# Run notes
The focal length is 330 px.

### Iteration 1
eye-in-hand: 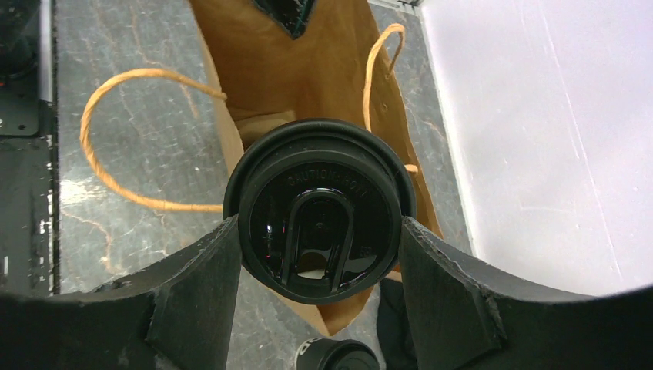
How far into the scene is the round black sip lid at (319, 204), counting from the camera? 5.6 inches.

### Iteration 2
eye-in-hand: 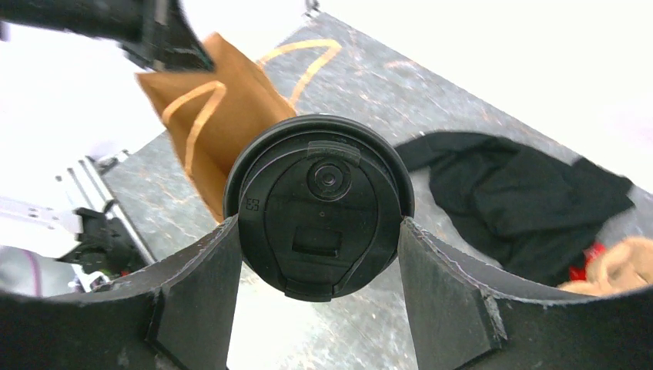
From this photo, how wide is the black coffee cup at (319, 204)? 3.2 inches.
